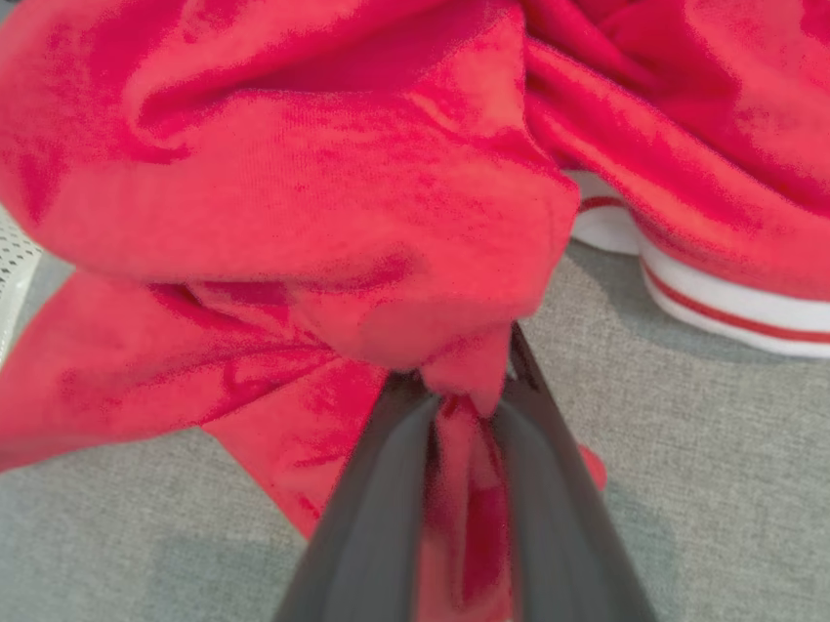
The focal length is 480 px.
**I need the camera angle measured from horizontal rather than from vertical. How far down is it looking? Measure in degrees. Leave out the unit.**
79

